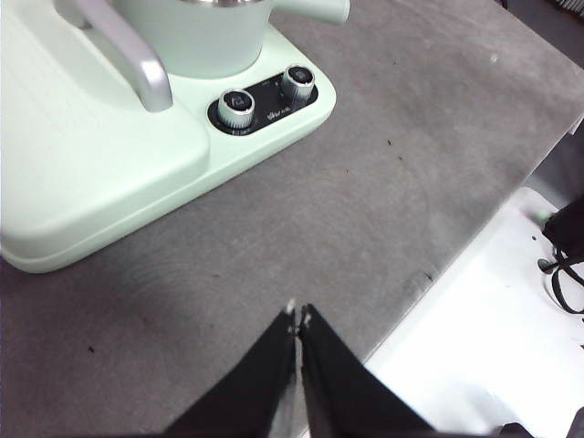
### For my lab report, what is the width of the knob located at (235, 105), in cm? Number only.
3.1

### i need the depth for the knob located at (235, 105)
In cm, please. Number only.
37.8

